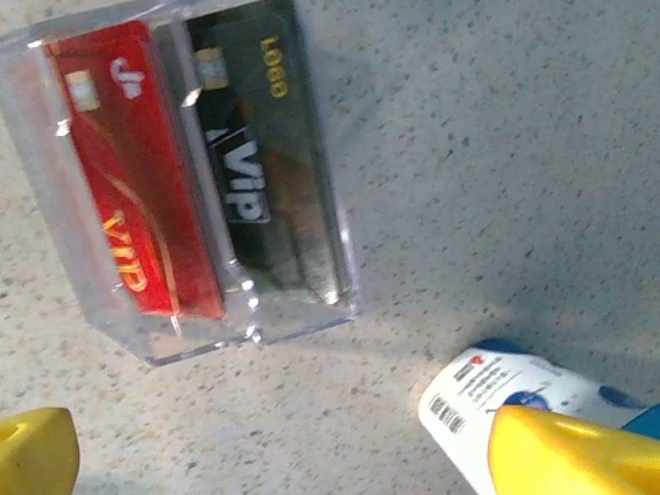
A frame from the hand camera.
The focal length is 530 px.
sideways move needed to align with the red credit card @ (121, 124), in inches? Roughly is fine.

2 inches left.

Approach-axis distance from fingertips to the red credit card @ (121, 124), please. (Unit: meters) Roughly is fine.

0.08 meters.

